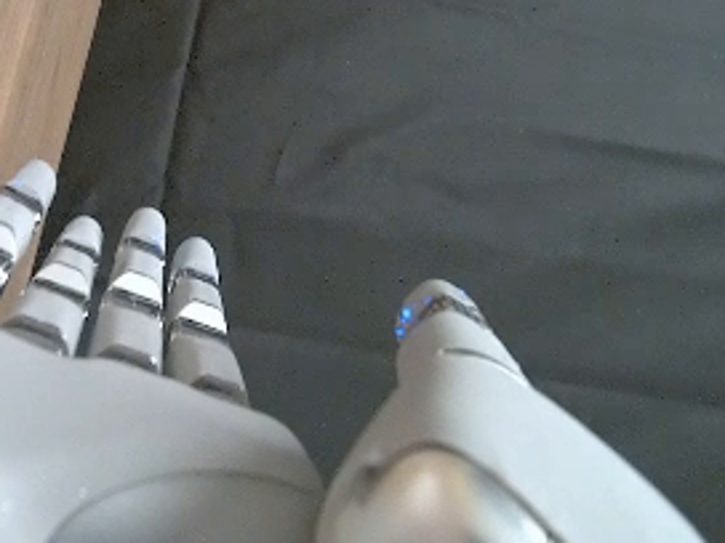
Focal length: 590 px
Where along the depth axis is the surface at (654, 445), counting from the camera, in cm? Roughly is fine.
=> Roughly 65cm from the viewpoint.
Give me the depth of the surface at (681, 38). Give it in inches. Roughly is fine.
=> It's about 25in away.
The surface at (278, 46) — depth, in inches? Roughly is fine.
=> About 20in.
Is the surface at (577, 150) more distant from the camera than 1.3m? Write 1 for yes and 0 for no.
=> 0
